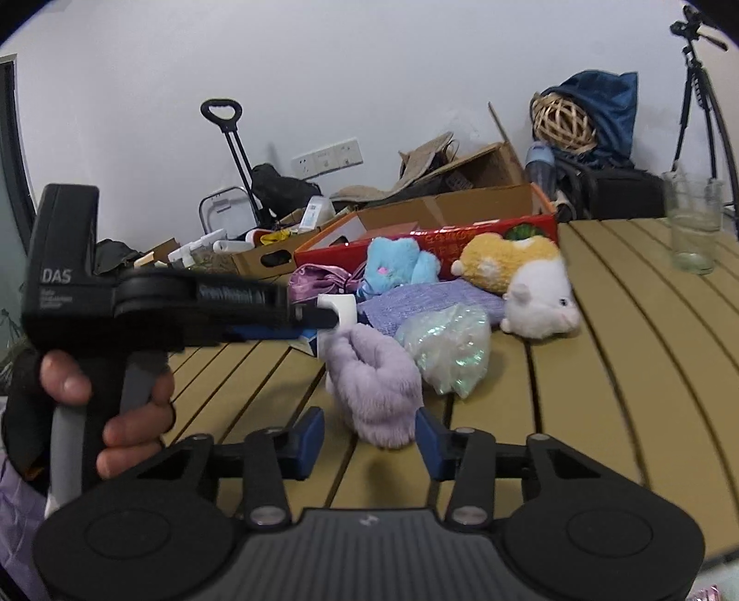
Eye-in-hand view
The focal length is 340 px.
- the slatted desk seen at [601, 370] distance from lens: 203 mm
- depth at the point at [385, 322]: 261 mm
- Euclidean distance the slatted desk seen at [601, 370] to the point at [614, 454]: 75 mm
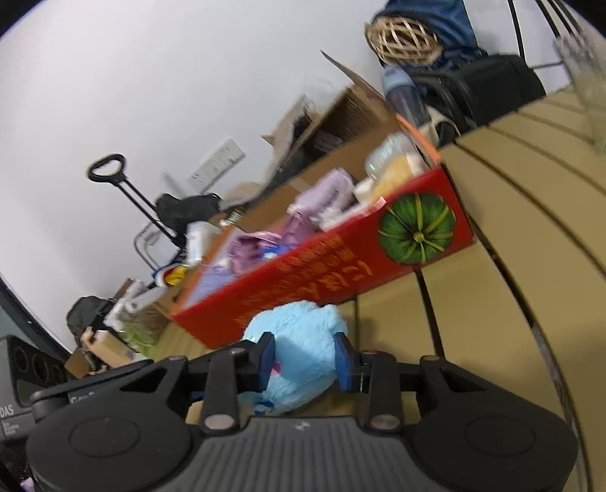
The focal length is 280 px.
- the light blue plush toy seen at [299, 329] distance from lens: 156 mm
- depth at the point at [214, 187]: 1030 mm
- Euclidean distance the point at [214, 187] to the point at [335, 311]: 1006 mm
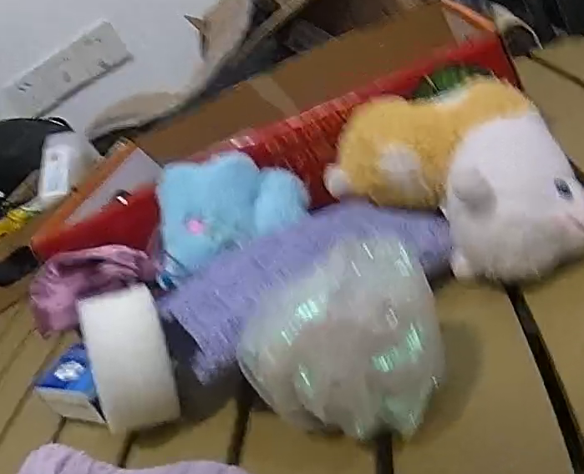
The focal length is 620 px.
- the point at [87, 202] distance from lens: 482 mm
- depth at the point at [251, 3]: 745 mm
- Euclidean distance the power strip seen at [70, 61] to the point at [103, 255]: 882 mm
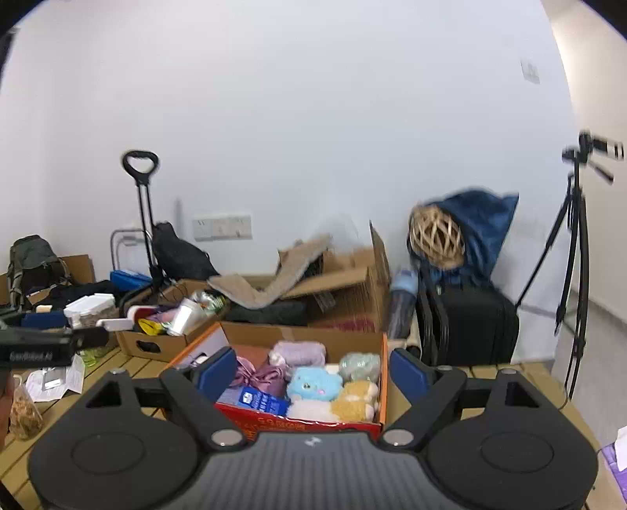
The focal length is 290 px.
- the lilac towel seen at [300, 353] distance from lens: 492 mm
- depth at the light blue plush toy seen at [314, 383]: 424 mm
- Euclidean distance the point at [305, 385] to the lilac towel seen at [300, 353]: 81 mm
